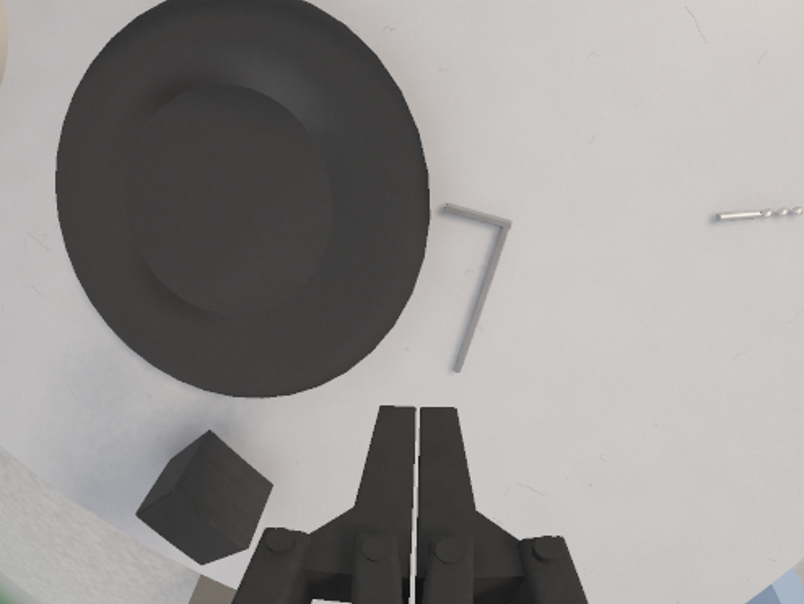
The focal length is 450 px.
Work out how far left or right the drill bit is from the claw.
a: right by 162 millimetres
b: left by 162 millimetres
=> a
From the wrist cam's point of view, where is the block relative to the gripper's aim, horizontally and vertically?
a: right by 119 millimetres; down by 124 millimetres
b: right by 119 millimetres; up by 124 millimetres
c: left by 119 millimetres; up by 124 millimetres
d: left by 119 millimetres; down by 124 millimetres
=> d
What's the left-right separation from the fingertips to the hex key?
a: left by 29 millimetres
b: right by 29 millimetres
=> b
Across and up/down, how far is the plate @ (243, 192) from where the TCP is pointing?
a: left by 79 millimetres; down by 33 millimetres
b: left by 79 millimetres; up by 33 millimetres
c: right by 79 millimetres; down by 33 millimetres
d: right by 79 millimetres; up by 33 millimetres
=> b
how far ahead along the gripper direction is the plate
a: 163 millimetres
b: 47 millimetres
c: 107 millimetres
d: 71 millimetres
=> c
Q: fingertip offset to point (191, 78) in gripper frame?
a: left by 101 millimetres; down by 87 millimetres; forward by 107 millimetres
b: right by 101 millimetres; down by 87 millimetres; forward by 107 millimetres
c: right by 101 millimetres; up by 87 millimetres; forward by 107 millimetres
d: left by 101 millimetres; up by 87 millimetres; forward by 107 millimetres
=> d
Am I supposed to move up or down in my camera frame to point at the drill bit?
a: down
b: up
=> b
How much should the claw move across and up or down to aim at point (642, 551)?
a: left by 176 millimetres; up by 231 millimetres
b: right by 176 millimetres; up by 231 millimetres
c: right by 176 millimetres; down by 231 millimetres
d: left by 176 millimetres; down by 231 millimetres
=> c
